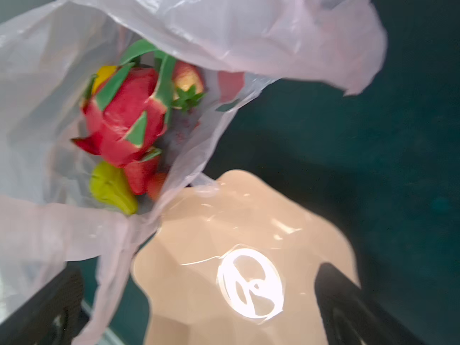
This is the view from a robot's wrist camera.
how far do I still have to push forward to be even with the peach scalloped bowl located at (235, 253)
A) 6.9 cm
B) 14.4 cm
B
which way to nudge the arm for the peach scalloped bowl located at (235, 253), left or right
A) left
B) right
B
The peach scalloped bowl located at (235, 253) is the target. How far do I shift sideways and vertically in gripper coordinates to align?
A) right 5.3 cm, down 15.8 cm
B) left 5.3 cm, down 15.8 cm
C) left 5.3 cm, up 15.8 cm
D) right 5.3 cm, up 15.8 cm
A
